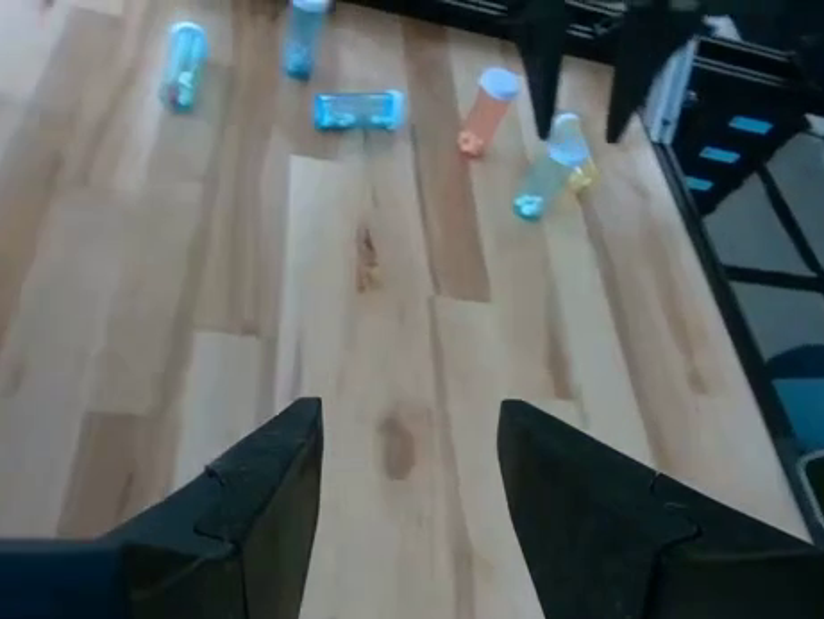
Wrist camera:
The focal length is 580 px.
| the blue bottle at pixel x=299, y=34 fingertip range | 37.8 centimeters |
| the white cap at pixel x=497, y=79 in-plane end effector correction | right: 7.6 centimeters / up: 7.9 centimeters |
